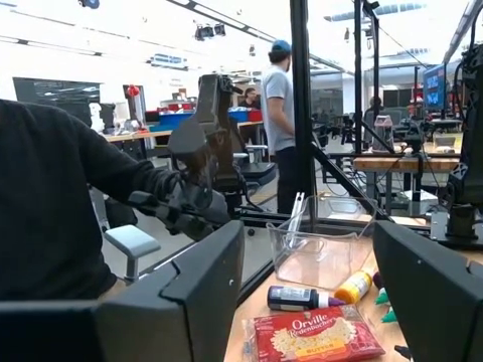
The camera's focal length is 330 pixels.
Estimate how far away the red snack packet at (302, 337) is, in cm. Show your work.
True span ≈ 17.0 cm
Edges: (247, 342), (370, 331)
Apparent span = √((370 - 247)² + (342 - 331)²) = 123 px
Depth = focal length × true span / apparent span = 330 × 17.0 / 123 = 45.6 cm
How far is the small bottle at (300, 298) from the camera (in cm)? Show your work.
True span ≈ 11.8 cm
Edges: (267, 297), (343, 301)
Apparent span = √((343 - 267)² + (301 - 297)²) = 76 px
Depth = focal length × true span / apparent span = 330 × 11.8 / 76 = 51.2 cm
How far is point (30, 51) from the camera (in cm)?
406.0
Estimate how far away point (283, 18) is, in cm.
517.7
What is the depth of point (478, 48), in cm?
60.9
